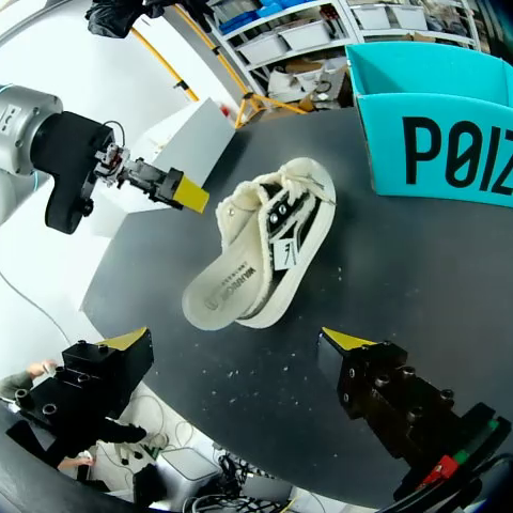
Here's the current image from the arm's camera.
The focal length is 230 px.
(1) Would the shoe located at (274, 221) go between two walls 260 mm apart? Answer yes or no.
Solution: Yes
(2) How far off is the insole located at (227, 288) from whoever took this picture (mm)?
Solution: About 257 mm from the camera.
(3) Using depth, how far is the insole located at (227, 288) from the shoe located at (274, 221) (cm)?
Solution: It's about 9.1 cm.
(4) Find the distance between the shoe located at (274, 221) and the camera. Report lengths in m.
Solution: It's about 0.245 m away.
